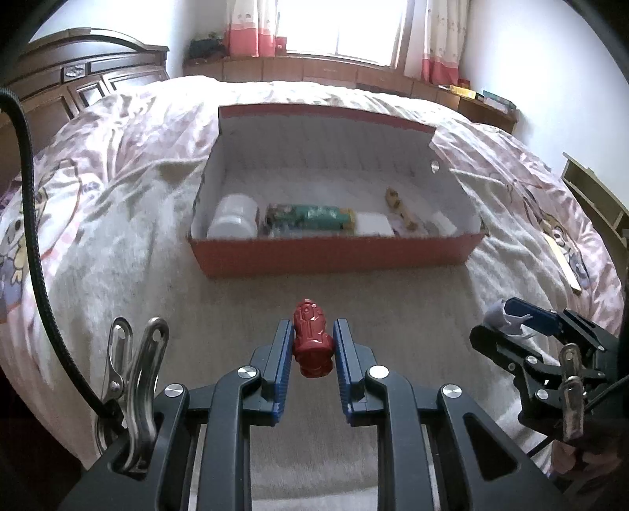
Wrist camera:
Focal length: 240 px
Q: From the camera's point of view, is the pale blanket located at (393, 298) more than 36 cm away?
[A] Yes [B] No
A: [B]
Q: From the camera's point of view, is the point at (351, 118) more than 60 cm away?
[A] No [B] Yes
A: [A]
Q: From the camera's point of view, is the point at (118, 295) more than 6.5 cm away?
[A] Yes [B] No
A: [A]
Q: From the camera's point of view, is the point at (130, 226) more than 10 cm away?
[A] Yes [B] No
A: [A]
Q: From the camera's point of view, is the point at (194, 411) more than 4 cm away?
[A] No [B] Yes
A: [B]
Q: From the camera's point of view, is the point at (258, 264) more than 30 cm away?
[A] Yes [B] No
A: [B]
